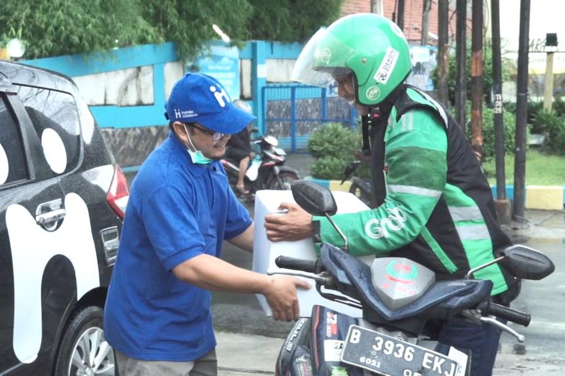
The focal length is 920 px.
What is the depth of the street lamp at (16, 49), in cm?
807.8
